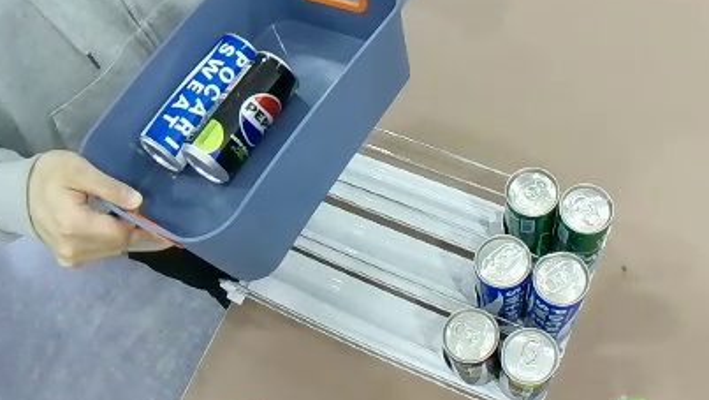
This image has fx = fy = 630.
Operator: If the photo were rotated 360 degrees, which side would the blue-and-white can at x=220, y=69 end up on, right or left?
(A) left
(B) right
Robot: (A) left
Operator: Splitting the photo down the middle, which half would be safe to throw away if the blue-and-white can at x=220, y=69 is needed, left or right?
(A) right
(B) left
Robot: (A) right
